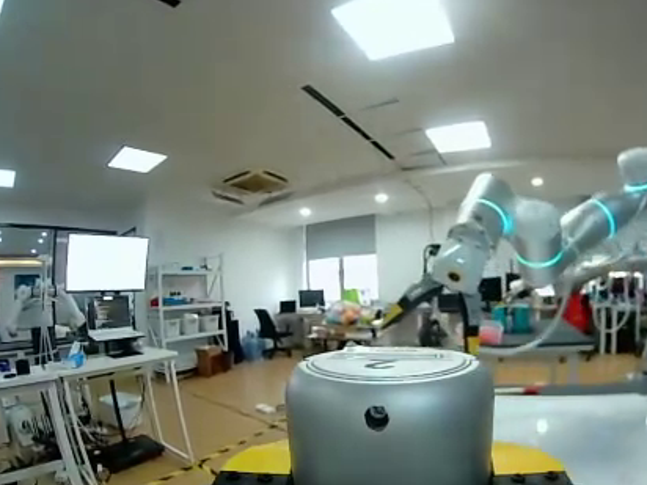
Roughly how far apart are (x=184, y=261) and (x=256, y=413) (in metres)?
2.918

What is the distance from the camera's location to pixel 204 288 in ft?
16.566

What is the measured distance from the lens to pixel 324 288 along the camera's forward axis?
18.458 feet

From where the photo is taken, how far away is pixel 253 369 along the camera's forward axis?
14.420 feet

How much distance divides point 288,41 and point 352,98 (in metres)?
0.865

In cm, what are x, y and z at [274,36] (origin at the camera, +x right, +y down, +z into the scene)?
(-39.0, -132.9, 184.1)

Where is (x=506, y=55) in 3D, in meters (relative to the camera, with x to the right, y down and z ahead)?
(1.165, -1.403, 1.833)

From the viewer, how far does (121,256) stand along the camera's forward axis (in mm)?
1940

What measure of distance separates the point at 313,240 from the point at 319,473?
5.844 m

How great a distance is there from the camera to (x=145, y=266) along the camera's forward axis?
206.6 cm

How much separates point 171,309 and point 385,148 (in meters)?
3.513

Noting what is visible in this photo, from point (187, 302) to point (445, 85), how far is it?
4.000m

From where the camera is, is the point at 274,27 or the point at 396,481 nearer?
the point at 396,481

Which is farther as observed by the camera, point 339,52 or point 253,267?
point 253,267

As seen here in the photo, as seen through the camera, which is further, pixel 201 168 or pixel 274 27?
pixel 201 168

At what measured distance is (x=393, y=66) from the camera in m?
2.169

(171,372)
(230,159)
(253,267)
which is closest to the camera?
(171,372)

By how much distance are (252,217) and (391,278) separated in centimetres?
255.3

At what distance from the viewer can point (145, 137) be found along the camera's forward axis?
2.845 m

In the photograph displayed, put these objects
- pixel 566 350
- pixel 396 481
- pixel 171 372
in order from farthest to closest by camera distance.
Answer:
pixel 171 372, pixel 566 350, pixel 396 481

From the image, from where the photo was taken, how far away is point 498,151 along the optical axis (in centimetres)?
340.0

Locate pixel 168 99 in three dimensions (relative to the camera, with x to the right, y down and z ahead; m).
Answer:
(-1.315, -1.199, 2.353)

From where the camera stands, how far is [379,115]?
288.4 centimetres
